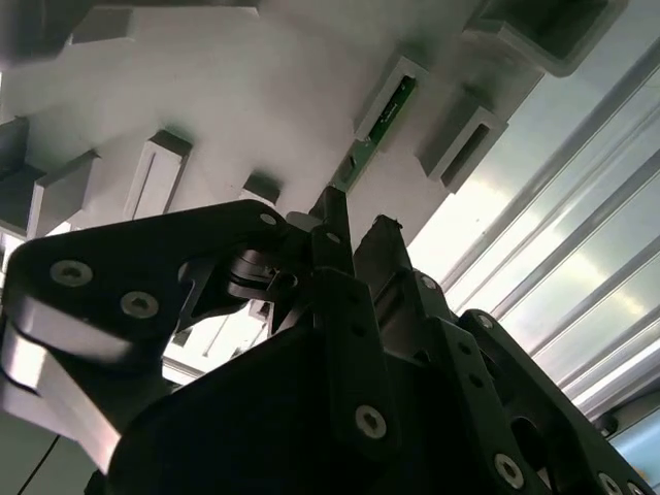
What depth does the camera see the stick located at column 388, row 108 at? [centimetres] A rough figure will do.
About 16 cm.

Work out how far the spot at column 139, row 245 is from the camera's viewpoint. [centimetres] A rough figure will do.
About 8 cm from the camera.

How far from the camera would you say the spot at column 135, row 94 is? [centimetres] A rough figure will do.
Its depth is about 18 cm.

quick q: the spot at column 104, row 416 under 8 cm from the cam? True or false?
true

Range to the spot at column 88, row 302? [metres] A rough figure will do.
I'd estimate 0.07 m.

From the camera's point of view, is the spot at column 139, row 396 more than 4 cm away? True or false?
true

